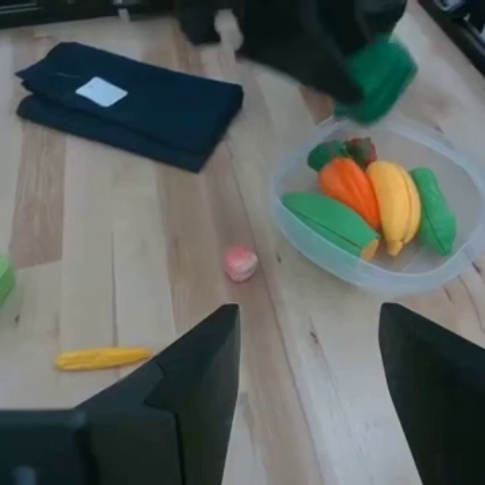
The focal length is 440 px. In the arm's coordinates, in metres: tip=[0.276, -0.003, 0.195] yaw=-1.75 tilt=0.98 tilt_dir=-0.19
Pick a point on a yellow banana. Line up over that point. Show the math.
Yellow banana: pixel (385, 174)
Spot straight below the gripper: (280, 465)
Gap right in the picture: about 0.092 m
Gap up in the picture: about 0.222 m
Picture right, in the arm's axes = (cos(yaw), sin(yaw)) = (cos(-1.75), sin(-1.75)) = (-0.178, -0.984)
Picture up, in the arm's axes = (-sin(yaw), cos(yaw)) = (0.984, -0.178)
Move = gap right * picture right + gap up * picture up = 0.092 * (-0.178, -0.984) + 0.222 * (0.984, -0.178) = (0.202, -0.130) m
New position = tip + move = (0.276, -0.003) + (0.202, -0.130) = (0.478, -0.133) m
Length of the move = sqrt(0.202^2 + (-0.130)^2) = 0.240 m
Lined up before moving (within 0.02 m)? 0.240 >= 0.02, so no
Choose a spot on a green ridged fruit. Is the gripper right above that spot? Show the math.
Green ridged fruit: pixel (329, 217)
Spot straight below the gripper: (280, 465)
Gap right in the picture: about 0.039 m
Gap up in the picture: about 0.169 m
Picture right, in the arm's axes = (cos(yaw), sin(yaw)) = (cos(-1.75), sin(-1.75)) = (-0.178, -0.984)
Picture up, in the arm's axes = (-sin(yaw), cos(yaw)) = (0.984, -0.178)
Move = gap right * picture right + gap up * picture up = 0.039 * (-0.178, -0.984) + 0.169 * (0.984, -0.178) = (0.159, -0.068) m
New position = tip + move = (0.276, -0.003) + (0.159, -0.068) = (0.435, -0.071) m
Length of the move = sqrt(0.159^2 + (-0.068)^2) = 0.173 m
Lined up (within 0.02 m)? 0.173 >= 0.02, so no
